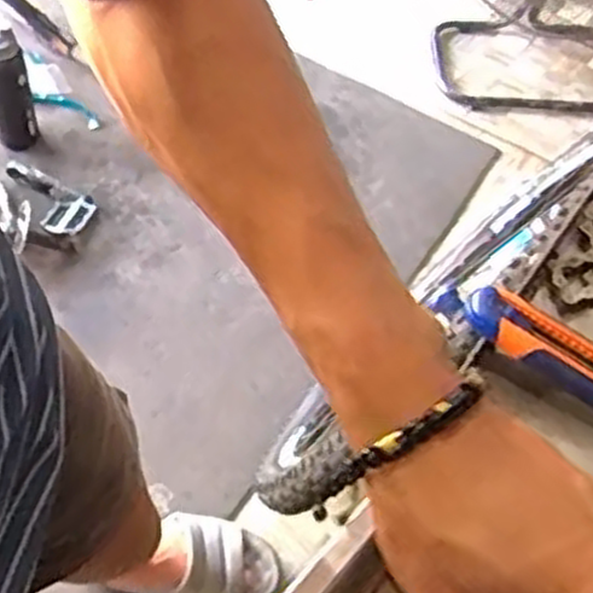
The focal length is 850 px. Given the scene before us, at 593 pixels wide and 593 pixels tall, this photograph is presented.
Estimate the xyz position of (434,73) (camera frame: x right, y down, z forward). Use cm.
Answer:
(33.6, -56.4, 217.1)

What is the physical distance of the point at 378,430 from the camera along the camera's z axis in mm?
323

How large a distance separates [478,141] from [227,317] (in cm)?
77.9

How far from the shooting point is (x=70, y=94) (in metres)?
1.889

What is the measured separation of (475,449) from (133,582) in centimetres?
106.3

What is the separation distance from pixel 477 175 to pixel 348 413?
1.664m

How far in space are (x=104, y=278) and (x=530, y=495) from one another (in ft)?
4.479

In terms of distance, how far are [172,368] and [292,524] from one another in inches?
12.54

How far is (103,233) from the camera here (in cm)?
166.5

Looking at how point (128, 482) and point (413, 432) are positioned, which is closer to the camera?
point (413, 432)

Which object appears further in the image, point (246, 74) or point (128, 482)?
point (128, 482)

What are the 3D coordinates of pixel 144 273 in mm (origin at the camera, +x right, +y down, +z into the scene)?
(-295, -44, 1620)

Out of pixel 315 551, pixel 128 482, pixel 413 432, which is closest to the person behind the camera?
pixel 413 432

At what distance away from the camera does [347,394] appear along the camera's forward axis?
1.078 ft

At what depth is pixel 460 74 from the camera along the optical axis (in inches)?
85.77

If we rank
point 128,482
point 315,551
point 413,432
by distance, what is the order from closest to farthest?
point 413,432, point 128,482, point 315,551

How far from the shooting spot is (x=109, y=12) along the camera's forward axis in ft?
1.144

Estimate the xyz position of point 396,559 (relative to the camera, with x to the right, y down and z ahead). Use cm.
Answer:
(3.2, 9.1, 32.9)

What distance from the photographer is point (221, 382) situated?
4.909 feet

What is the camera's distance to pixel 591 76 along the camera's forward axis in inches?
85.85

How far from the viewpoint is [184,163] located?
13.86 inches

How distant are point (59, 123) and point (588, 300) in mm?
1494
